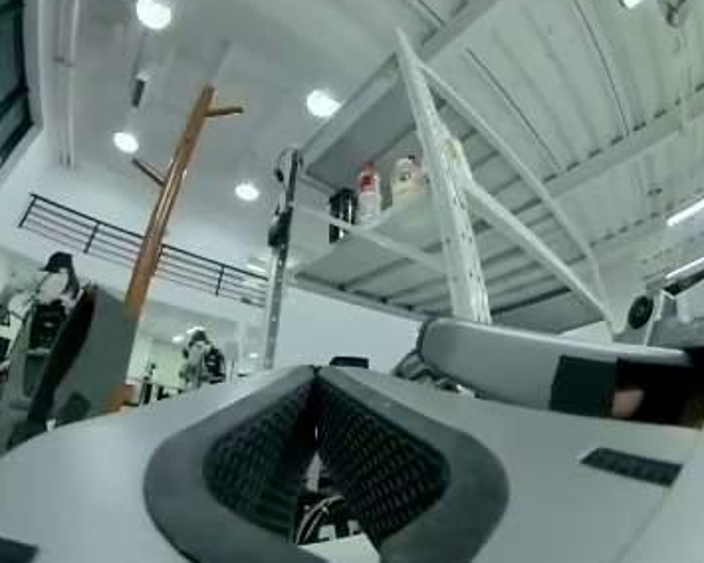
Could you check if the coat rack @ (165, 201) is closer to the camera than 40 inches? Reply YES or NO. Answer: YES
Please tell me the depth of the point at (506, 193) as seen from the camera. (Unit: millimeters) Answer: ~1259 millimeters
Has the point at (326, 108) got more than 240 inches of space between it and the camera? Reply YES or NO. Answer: NO
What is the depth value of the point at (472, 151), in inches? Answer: ~39.8 inches
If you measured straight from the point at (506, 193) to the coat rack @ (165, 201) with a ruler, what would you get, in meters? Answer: ~1.336 meters
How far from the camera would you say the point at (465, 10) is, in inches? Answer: ~48.3 inches
